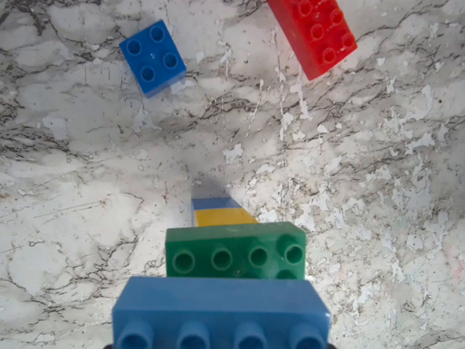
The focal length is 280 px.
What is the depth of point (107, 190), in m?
0.207
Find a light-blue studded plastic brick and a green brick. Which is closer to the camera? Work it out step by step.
Light-blue studded plastic brick: at (218, 342), depth ~ 7.1 cm
Green brick: at (249, 250), depth ~ 11.1 cm
Comparison: 7.1 < 11.1
Closer: light-blue studded plastic brick
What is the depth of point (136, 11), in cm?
19.1
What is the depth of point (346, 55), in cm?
19.5
